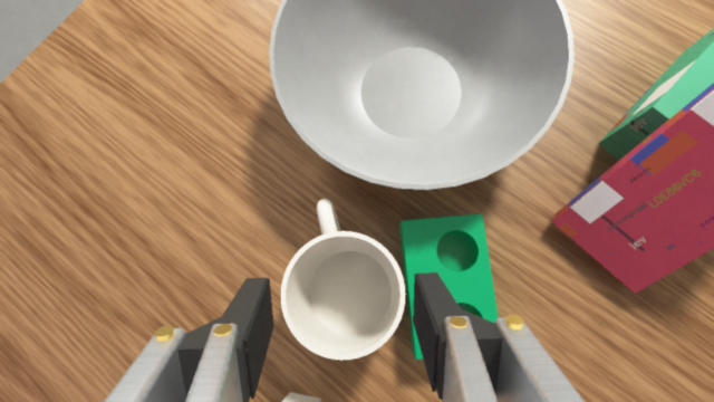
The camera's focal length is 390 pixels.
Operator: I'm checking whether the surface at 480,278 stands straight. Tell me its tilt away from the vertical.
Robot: 90 degrees.
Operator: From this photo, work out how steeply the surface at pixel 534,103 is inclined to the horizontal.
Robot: 64 degrees.
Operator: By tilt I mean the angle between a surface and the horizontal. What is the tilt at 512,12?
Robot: 60 degrees.
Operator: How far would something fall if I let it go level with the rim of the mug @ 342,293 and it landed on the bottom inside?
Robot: 57 mm.
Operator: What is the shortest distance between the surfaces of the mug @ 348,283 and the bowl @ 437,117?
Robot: 24 mm.
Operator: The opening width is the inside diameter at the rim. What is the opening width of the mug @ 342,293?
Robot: 68 mm.
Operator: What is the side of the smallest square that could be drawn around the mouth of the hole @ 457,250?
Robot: 28 mm.
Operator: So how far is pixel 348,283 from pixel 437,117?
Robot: 146 mm.
